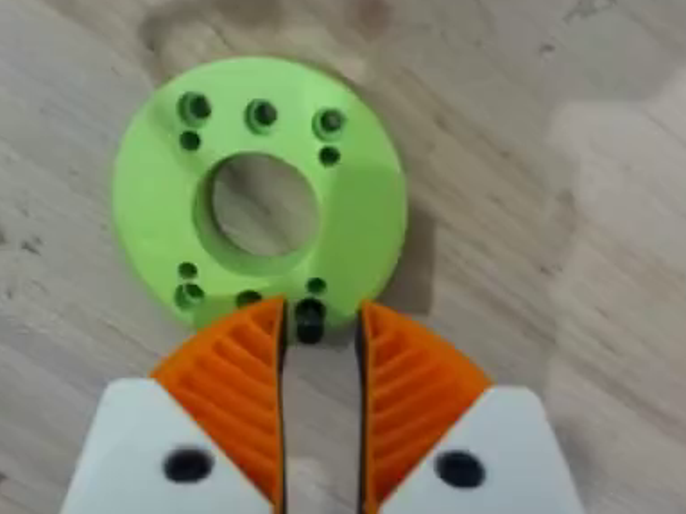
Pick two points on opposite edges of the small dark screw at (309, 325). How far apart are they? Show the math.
Real span ≈ 1.4 cm
Edge pixels: (309, 298), (309, 342)
Apparent span = 342 − 298 = 44 px
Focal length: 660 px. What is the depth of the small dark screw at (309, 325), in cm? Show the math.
Depth = focal length × real span / apparent span = 660 × 1.4 / 44 = 21.0 cm
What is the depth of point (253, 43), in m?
0.197
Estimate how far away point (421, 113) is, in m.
0.201
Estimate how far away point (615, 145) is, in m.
0.202
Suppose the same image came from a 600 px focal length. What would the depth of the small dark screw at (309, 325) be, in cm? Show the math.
Depth = focal length × real span / apparent span = 600 × 1.4 / 44 = 19.1 cm
